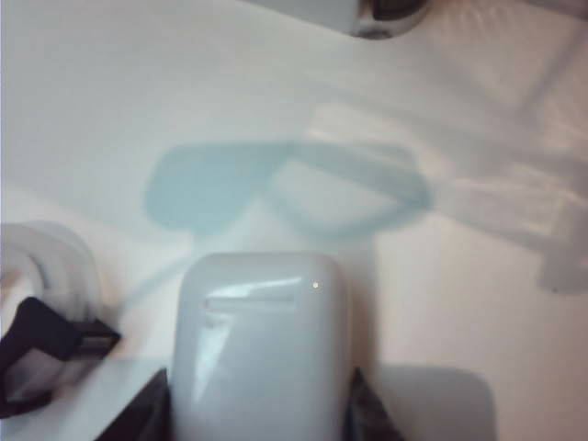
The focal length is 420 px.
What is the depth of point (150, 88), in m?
0.142
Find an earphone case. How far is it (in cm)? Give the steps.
Location: (259, 345)
Edges: (175, 346), (350, 346)
Size in the image = 350 - 175 = 175 px
Real size ≈ 4.1 cm
Distance from the camera = focal length * real size / size in the image = 420 * 4.1 / 175 = 9.8 cm
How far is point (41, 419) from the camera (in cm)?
12.0
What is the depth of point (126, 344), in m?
0.122
